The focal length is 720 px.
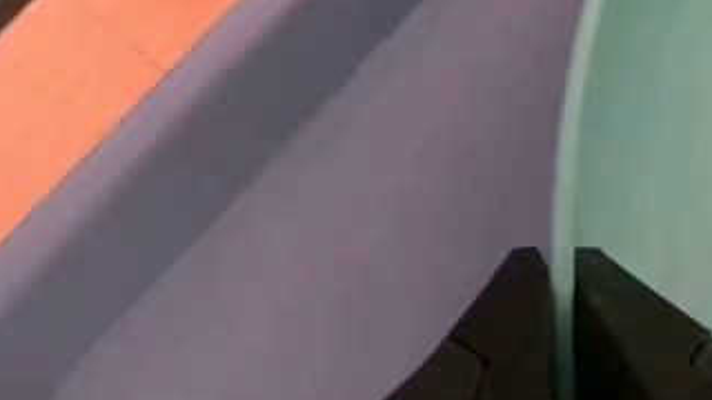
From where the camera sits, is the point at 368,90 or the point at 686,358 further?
the point at 368,90

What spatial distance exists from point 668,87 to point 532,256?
4.1 cm

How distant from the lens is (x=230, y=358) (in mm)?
158

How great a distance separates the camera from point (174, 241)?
0.158 meters

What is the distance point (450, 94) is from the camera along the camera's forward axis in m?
0.155

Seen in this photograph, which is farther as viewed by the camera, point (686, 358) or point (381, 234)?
point (381, 234)

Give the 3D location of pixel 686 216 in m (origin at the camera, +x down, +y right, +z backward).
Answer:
(0.003, 0.056, -0.115)

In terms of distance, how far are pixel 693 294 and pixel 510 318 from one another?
0.054 meters

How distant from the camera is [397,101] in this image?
0.157 metres

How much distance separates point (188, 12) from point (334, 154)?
53 millimetres

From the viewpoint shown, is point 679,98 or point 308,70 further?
point 308,70

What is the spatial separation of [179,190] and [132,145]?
0.013m

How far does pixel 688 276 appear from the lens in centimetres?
11.5

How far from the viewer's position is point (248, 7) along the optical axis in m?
0.141

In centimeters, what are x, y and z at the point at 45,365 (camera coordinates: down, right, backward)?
(3.3, -6.1, -15.9)

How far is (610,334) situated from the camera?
7.4 centimetres

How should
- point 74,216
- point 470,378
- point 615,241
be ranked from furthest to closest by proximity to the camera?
point 74,216
point 615,241
point 470,378

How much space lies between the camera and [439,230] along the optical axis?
0.152 m

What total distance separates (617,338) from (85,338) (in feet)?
0.401

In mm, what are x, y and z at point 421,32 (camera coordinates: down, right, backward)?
(-37, 15, -157)

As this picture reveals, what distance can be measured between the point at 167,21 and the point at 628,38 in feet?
0.367

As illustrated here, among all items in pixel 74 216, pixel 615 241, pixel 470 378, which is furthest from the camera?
pixel 74 216

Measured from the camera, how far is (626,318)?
76 millimetres
